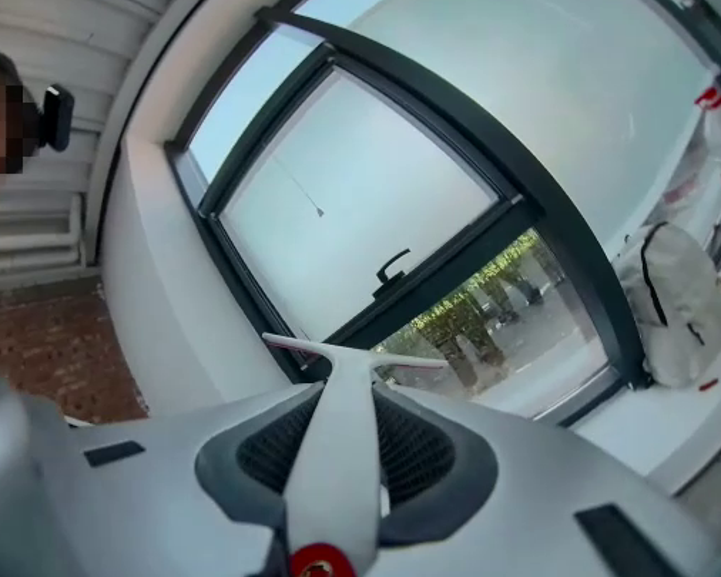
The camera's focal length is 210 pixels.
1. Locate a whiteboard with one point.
Not in frame.
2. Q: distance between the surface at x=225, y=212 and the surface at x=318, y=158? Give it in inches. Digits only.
20.8
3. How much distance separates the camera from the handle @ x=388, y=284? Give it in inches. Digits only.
24.9
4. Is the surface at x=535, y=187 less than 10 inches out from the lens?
No.
